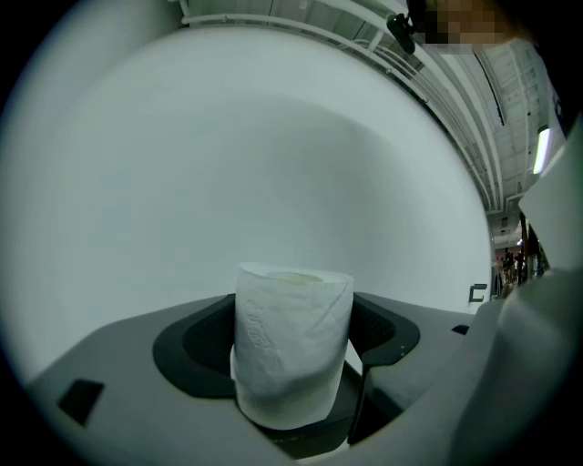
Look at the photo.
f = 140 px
(1) Can you tell if pixel x=390, y=165 is closer to the camera than pixel x=357, y=255?
(A) Yes
(B) No
Solution: (B) No
(2) pixel x=408, y=268 vs pixel x=226, y=307, which is further away
(A) pixel x=408, y=268
(B) pixel x=226, y=307
Solution: (A) pixel x=408, y=268
(3) How far away from the viewer does pixel x=310, y=125 sit?
(A) 0.198 metres
(B) 0.514 metres
(C) 0.319 metres
(D) 0.123 metres
Solution: (A) 0.198 metres
(4) When you look at this photo, can you tell me which of the two, pixel x=391, y=227 or pixel x=245, y=217, is positioned farther away from the camera that took it?
(A) pixel x=391, y=227
(B) pixel x=245, y=217
Solution: (A) pixel x=391, y=227
(5) how far pixel x=390, y=165 from pixel x=245, y=217
(A) 0.317 metres
(B) 0.146 metres
Solution: (A) 0.317 metres
